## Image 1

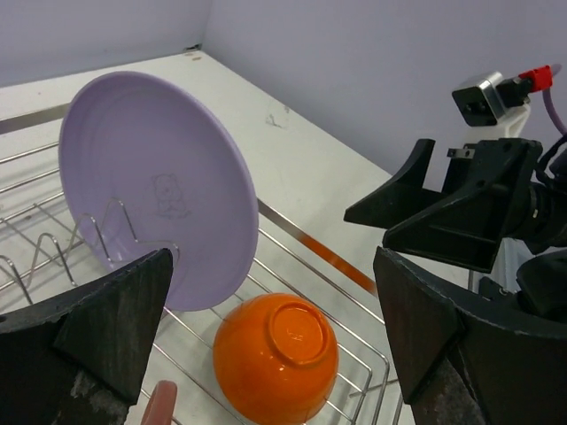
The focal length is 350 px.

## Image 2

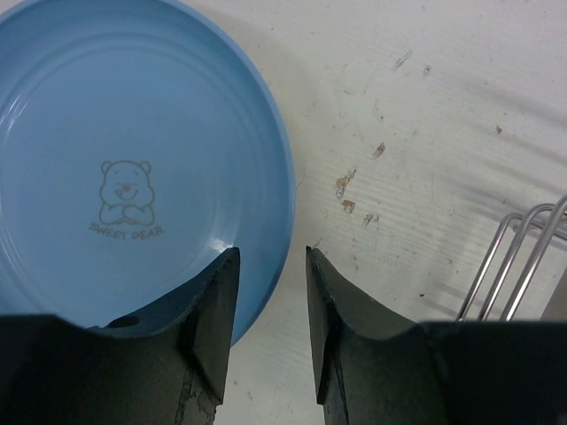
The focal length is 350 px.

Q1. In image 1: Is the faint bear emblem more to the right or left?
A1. Left

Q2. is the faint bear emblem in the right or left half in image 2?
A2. Left

